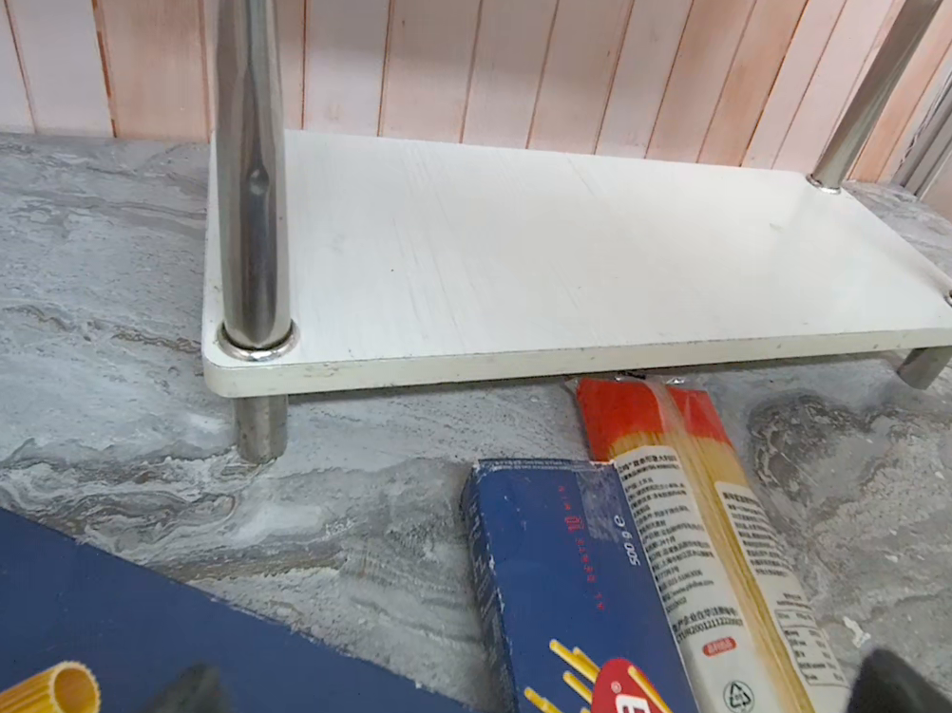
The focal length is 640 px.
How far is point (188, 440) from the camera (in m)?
0.295
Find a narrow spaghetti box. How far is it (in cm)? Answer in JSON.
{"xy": [572, 611], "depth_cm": 23.7}
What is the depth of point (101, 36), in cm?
45.6
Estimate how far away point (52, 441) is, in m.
0.279
